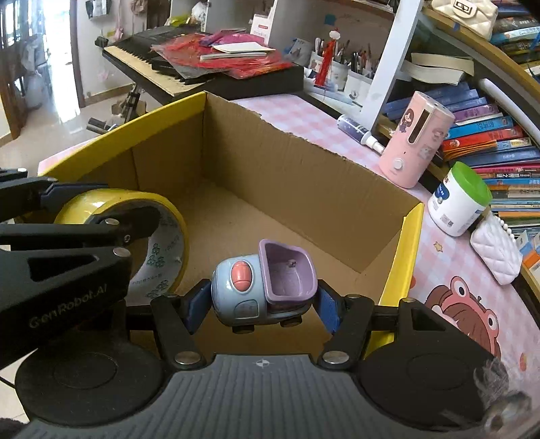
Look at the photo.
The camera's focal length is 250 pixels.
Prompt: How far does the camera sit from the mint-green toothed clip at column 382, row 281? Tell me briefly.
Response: I can't answer that: there isn't a mint-green toothed clip in the photo.

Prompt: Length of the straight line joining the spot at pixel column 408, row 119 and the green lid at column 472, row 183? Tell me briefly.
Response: Just about 14.9 cm.

